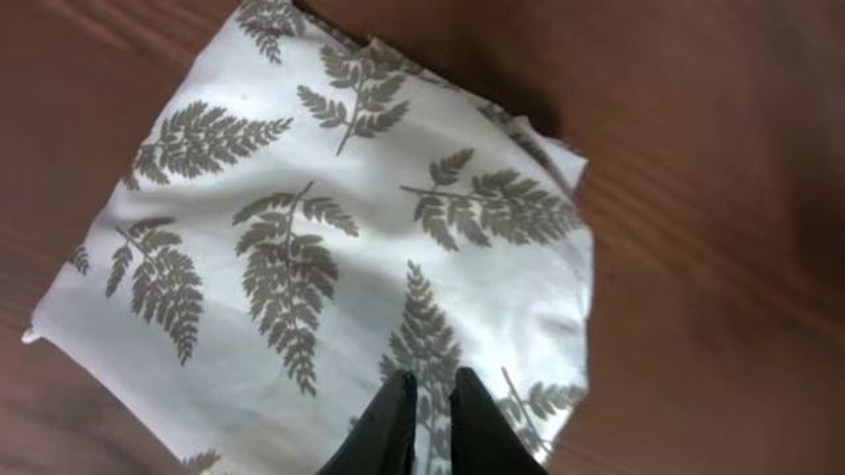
Would advancing the gripper 1.8 inches along its pointing direction carry the fingertips beyond the point level with the thin fabric at column 338, row 239?
Answer:
no
If the gripper moves 2 inches straight forward, do its fingertips undershoot the position level with the leafy fabric at column 165, row 279?
Answer:
yes
If the thin fabric at column 338, row 239 stays put, which way does the leafy fabric at column 165, row 279 go to reach it, right or left?
Answer:
right
